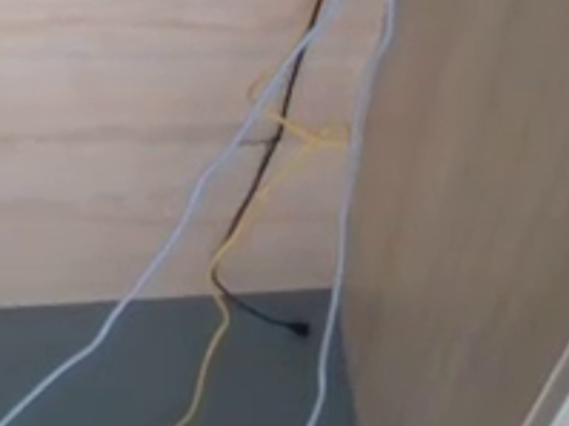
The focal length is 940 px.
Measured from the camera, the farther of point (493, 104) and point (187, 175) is point (187, 175).
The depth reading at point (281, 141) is 41.9 inches.
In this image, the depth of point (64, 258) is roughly 46.8 inches.
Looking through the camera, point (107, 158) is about 41.9 inches away.
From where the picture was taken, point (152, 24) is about 36.6 inches away.
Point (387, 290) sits 38.8 inches from the camera.
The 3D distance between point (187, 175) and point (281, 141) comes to 4.7 inches.
